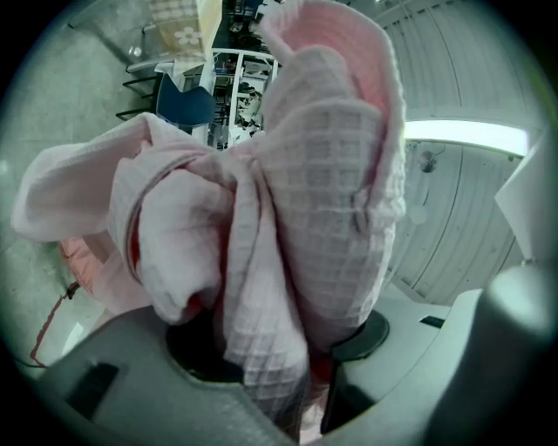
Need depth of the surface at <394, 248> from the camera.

125.6 cm

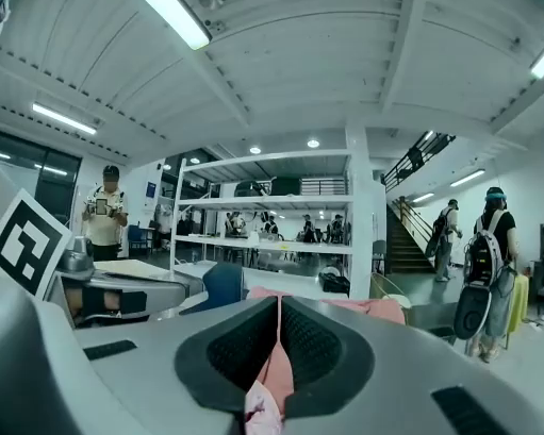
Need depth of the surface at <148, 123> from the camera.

225.8 cm

